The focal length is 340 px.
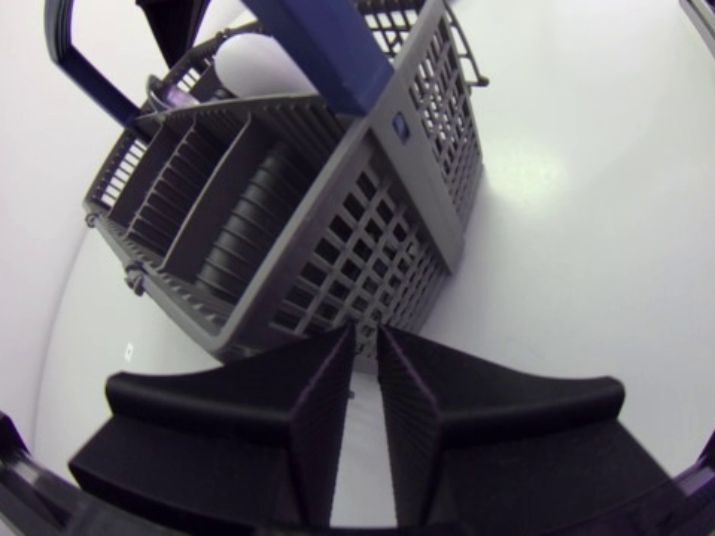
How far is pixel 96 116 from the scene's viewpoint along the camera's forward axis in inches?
18.35

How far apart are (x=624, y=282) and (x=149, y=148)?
0.913ft

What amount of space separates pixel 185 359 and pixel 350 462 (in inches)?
6.33

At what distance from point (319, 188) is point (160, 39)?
22.3 cm

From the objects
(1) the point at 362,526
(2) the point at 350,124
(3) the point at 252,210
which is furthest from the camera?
(1) the point at 362,526

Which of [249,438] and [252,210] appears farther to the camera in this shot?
[252,210]

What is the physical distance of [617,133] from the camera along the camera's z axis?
15.5cm

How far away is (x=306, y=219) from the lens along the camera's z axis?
75mm

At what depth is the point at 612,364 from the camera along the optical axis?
0.12 m

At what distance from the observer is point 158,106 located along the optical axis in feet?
0.52

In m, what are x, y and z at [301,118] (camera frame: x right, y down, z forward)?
(-0.019, -0.050, 0.104)

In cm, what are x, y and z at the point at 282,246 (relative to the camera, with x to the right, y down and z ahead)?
(-1.7, -0.5, 7.3)

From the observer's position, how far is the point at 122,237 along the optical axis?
13.4cm

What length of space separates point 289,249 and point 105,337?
39.6 centimetres

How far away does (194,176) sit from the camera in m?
0.15

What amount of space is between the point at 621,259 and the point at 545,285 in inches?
1.80

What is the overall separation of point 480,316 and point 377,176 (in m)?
0.10

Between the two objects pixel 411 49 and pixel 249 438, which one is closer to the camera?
pixel 249 438

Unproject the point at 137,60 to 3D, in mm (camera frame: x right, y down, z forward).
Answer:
(-471, -426, 499)

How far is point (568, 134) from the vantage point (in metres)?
0.17

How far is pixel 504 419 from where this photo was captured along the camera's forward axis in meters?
0.04

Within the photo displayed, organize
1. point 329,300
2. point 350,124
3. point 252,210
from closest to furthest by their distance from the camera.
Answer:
point 350,124 < point 329,300 < point 252,210
